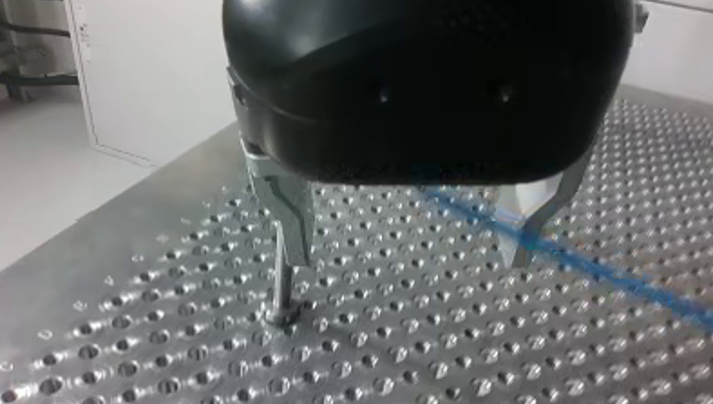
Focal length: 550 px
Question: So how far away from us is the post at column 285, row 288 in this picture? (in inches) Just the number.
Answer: 10.2

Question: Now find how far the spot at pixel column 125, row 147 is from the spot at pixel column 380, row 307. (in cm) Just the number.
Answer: 153.0

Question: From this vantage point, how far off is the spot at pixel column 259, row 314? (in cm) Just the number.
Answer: 26.8

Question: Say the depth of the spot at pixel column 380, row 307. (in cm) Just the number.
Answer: 28.2

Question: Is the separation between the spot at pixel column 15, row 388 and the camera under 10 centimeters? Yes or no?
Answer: No

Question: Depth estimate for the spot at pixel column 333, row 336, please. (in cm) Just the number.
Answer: 26.2

